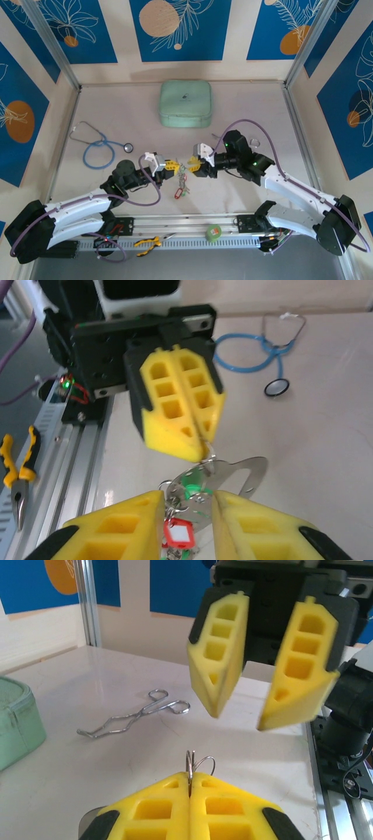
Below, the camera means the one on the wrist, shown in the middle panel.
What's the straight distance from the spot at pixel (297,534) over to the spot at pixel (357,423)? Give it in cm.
Close to 41.0 centimetres.
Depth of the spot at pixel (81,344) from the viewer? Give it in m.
0.130 metres, roughly.
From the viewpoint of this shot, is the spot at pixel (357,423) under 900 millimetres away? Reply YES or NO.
YES
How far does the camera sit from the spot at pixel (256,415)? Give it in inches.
About 15.4 inches.
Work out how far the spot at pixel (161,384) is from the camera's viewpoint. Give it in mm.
I'd say 126 millimetres.
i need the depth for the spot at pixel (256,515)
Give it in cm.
I'd say 7.1 centimetres.
